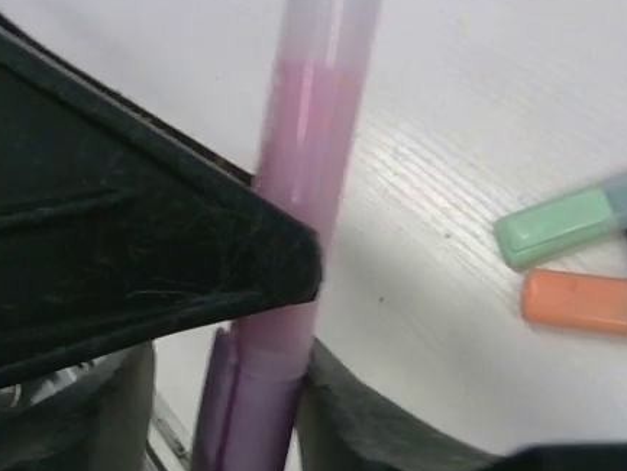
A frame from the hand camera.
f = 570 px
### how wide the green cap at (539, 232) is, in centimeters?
2.2 cm

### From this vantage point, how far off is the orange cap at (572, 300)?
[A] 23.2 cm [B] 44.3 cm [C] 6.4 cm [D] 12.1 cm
A

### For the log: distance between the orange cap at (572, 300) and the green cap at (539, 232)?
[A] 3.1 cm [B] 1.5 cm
A

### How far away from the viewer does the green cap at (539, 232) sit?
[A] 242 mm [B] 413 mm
A

